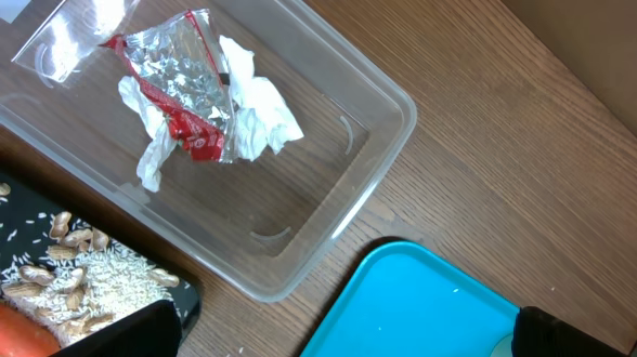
### What's the lateral misalignment of the crinkled red-and-silver wrapper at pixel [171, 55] relative to the jaws (cm)? Positive means right.
-13.8

### Work out how far left or right the carrot is from the claw. [cm] Count right as positive.
-26.2

### In the eye-in-hand camera, how far vertically is the crinkled red-and-silver wrapper from the gripper's approach line (cm)? Positive means down.
-5.0

### Along the approach direction, how far must the gripper still advance to reach the carrot (cm)?
13.2

### The crinkled red-and-silver wrapper: still ahead of the fingertips after they advance 33 centimetres in the direction they face? (yes/no)
no

### Which vertical adjustment, up or down in the camera picture, aims the jaws straight at the carrot?
down

